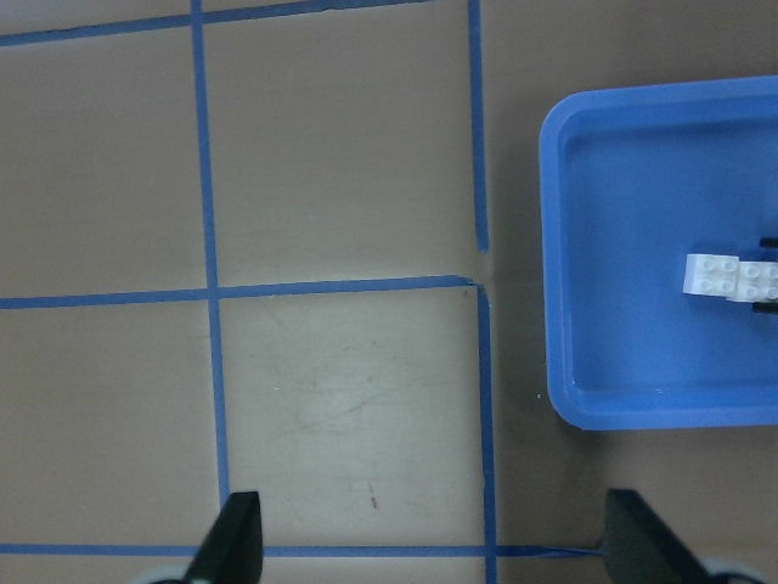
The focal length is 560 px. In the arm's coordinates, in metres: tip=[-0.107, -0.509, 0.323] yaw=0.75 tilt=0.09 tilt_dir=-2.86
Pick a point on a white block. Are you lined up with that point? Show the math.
White block: pixel (711, 274)
Spot straight below the gripper: (439, 336)
Gap right in the image ≈ 0.216 m
Gap up in the image ≈ 0.054 m
Image right, in the arm's axes = (cos(yaw), sin(yaw)) = (cos(0.75), sin(0.75)) = (0.732, 0.682)
Image up, in the arm's axes = (-sin(yaw), cos(yaw)) = (-0.682, 0.732)
Move = gap right · image right + gap up · image up = 0.216 · (0.732, 0.682) + 0.054 · (-0.682, 0.732) = (0.121, 0.187) m
Target = tip + move = (-0.107, -0.509) + (0.121, 0.187) = (0.014, -0.322) m
Distance to move = √(0.121² + 0.187²) = 0.223 m
Lined up (within 0.02 m)? 0.223 ≥ 0.02, so no
